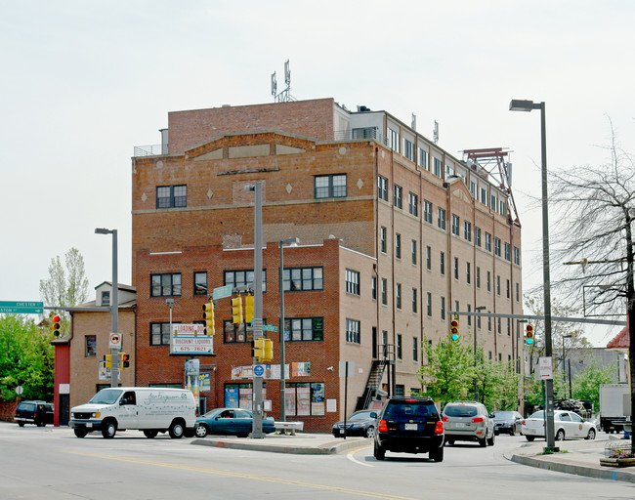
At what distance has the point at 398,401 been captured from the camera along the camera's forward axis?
1042 inches

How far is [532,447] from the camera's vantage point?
35.3 m

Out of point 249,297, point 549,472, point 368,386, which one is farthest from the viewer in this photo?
point 368,386

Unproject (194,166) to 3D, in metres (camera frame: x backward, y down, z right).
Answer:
(-70.69, -6.04, -8.86)

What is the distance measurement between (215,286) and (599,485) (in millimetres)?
44705

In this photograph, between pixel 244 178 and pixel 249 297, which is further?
pixel 244 178

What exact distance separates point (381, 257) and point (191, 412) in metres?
28.5

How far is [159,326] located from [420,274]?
2111 centimetres

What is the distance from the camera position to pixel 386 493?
52.4 ft

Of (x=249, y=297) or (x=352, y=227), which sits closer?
(x=249, y=297)

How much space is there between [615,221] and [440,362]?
4308cm

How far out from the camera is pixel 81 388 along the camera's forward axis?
6456 cm

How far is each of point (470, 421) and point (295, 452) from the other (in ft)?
36.5

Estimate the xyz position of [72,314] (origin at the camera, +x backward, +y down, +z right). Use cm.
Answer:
(-6569, 436, -1644)

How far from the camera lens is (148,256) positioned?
64.1 metres

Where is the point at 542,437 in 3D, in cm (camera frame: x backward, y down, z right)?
(-4681, 895, 1078)

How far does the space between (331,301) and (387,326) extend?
340 inches

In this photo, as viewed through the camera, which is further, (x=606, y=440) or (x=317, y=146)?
(x=317, y=146)

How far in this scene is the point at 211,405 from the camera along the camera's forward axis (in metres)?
61.7

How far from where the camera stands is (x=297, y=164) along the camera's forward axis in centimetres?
6819

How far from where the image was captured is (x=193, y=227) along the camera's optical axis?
231 ft

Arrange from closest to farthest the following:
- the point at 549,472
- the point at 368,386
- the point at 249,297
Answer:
1. the point at 549,472
2. the point at 249,297
3. the point at 368,386

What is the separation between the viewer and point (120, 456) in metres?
24.7
